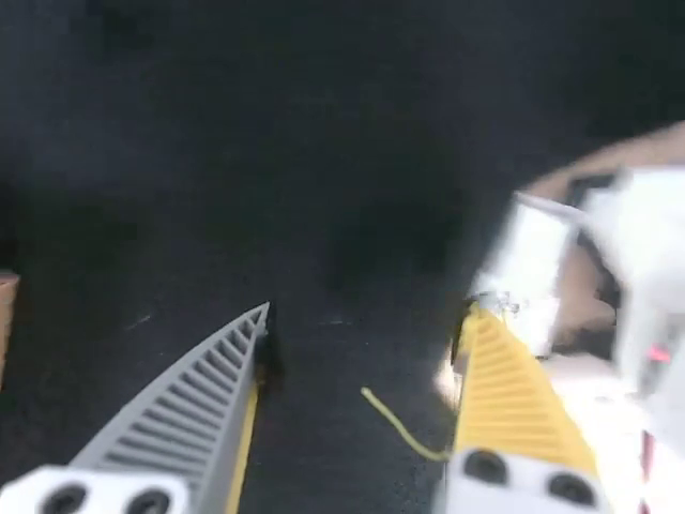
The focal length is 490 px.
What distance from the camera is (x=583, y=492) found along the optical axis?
7.2cm

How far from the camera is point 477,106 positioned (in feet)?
0.465

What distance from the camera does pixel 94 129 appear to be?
0.473ft

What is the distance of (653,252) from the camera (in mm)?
126

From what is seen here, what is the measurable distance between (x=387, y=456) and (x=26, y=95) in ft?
0.515

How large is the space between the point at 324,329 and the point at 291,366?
16 mm

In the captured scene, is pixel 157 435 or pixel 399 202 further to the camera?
pixel 399 202

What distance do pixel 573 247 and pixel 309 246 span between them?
8.4 cm

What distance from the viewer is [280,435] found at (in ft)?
0.523

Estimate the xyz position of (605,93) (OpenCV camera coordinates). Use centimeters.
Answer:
(7.9, -4.5, 14.1)

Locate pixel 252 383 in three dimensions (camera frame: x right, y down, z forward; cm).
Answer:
(-1.7, 2.9, 10.8)

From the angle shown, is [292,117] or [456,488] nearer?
[456,488]

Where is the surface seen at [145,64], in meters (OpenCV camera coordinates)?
(-0.053, -0.054, 0.141)

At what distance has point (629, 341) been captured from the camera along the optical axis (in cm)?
13.1

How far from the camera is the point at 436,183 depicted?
5.72 inches

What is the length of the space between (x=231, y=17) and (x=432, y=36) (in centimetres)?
5.7

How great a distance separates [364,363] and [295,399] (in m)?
0.025

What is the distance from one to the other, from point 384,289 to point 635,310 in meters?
0.068

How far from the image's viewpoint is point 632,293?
13.3cm

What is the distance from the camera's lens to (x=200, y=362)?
103 millimetres
